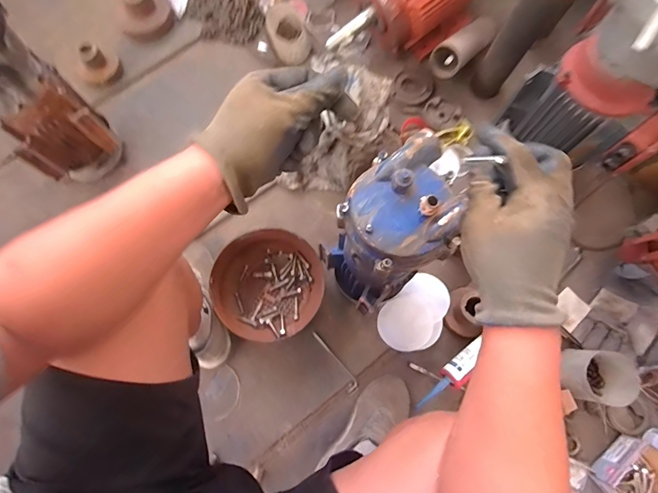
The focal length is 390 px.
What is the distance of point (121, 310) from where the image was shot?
0.39 m

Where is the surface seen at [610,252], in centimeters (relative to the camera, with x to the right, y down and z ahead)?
(75.6, 1.7, 105.6)

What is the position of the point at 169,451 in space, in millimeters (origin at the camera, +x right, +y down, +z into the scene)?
(-198, 255, 487)

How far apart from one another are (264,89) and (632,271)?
101.9cm

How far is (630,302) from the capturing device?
3.087 feet

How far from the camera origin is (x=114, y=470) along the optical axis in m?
0.45

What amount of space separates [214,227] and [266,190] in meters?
0.17

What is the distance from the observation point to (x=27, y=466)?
44.0 cm

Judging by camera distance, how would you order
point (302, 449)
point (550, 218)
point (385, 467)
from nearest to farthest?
point (550, 218), point (385, 467), point (302, 449)

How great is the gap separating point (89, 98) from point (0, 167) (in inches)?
11.86

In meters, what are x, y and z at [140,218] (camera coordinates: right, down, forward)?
(-0.168, -0.025, 0.350)

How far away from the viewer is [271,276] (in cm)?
99.3

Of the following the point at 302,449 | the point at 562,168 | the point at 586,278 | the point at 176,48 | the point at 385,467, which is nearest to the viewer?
the point at 562,168

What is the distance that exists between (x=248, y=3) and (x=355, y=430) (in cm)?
119.4

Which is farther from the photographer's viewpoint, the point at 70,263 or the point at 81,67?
the point at 81,67

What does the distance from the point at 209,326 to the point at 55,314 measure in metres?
0.50

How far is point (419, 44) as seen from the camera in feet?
3.81

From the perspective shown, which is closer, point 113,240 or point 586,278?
point 113,240

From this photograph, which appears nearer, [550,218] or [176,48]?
[550,218]

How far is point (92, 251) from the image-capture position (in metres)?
0.35

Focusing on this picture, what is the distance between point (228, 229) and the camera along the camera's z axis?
3.407ft

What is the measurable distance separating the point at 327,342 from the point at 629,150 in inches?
29.95

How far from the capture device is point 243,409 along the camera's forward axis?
3.081 ft
